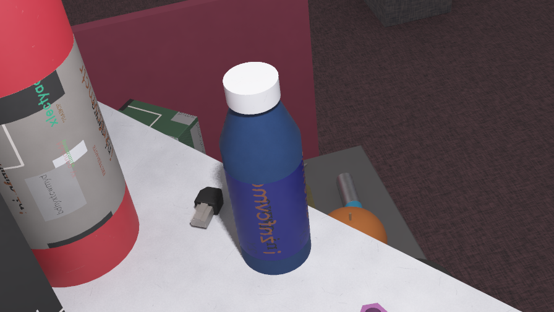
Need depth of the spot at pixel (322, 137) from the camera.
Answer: Around 2062 millimetres
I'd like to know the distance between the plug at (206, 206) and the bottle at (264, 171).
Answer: Around 112 millimetres
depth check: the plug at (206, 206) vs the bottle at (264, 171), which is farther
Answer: The plug
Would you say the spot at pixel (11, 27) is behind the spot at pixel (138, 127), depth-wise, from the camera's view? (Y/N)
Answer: N
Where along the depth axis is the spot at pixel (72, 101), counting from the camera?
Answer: Around 367 millimetres
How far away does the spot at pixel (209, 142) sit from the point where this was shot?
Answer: Around 1148 millimetres
